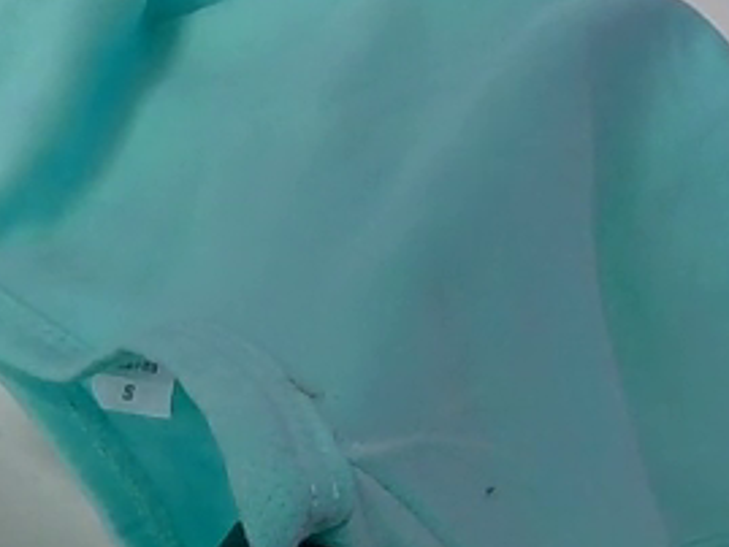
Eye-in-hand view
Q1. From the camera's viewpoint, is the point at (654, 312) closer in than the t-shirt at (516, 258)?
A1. No

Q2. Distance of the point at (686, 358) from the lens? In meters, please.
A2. 0.301 m or so.

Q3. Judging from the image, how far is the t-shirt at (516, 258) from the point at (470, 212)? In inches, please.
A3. Roughly 0.6 in in a straight line.

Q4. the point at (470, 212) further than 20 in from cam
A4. No

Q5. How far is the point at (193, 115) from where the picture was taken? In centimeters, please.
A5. 31.8 cm from the camera.

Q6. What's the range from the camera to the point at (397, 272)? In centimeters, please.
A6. Somewhere near 23.6 cm.

